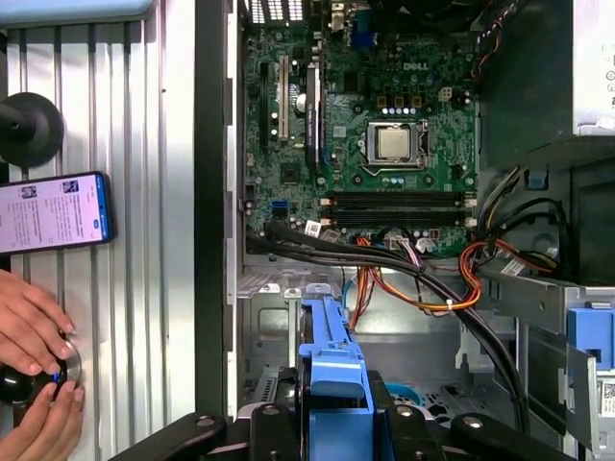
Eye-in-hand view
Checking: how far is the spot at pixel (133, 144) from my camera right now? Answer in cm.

42.4 cm

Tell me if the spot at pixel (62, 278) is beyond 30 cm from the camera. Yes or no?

yes

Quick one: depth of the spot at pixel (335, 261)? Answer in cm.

33.2 cm

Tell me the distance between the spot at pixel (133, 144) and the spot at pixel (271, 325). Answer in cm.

25.4 cm

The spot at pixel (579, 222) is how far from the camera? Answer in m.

0.393 m

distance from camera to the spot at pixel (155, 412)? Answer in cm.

42.6 cm

